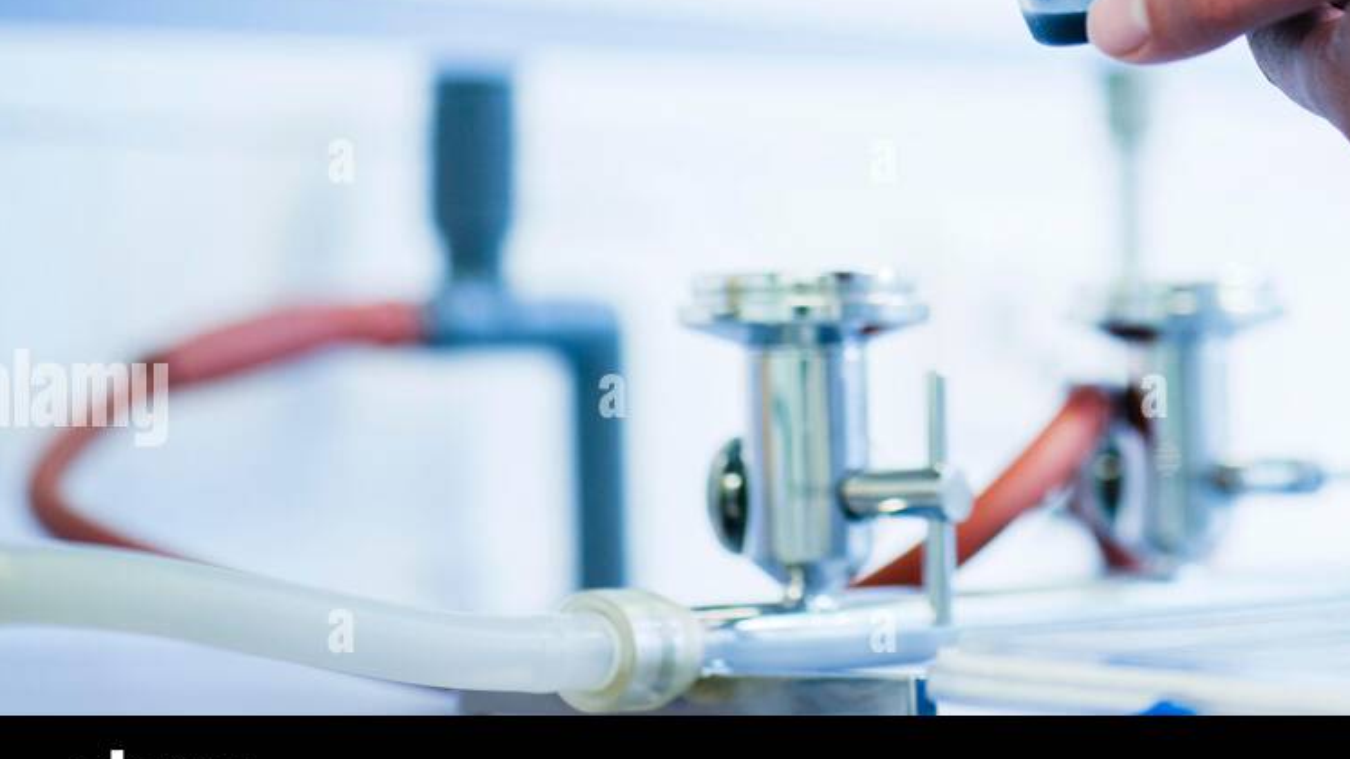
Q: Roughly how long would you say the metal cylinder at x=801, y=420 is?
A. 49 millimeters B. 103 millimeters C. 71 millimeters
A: C
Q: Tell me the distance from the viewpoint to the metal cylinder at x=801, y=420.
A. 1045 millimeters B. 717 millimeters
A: B
